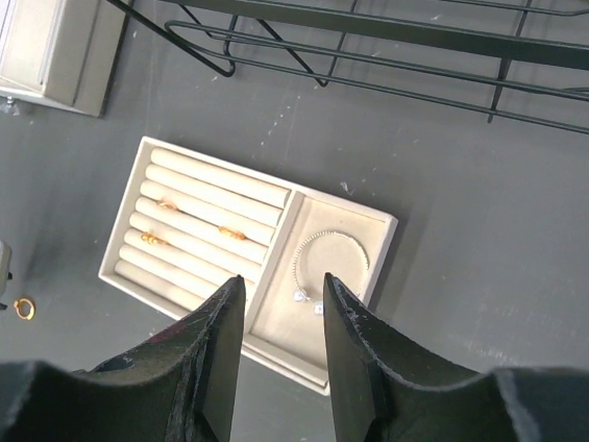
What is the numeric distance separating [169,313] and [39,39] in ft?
0.83

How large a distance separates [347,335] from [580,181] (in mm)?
249

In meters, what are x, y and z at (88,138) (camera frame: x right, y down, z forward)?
(-0.214, -0.086, 0.422)

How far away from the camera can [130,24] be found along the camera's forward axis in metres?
0.41

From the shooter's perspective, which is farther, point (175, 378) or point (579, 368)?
point (579, 368)

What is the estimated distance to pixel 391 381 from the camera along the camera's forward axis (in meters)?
0.06

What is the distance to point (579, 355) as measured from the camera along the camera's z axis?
254 mm

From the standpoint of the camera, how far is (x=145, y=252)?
1.188 ft

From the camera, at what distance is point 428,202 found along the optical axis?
29.5 centimetres

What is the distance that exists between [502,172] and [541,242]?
0.05 meters

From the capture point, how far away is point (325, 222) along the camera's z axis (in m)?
0.32

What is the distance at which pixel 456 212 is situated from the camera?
0.945 ft

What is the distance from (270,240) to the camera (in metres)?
0.32

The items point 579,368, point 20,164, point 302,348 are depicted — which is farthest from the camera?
point 20,164

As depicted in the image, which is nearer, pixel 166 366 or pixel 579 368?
pixel 166 366

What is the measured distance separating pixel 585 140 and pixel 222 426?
28.4cm

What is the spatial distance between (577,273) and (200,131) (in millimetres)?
311

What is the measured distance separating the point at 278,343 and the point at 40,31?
1.061ft

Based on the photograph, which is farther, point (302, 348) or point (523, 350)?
point (302, 348)

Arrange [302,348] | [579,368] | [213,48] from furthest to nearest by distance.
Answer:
[213,48]
[302,348]
[579,368]

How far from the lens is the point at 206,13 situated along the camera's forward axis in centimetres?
38.2

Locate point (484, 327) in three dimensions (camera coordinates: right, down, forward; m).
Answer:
(0.129, 0.073, 0.274)

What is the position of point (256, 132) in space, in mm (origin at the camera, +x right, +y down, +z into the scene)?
(-32, -75, 351)
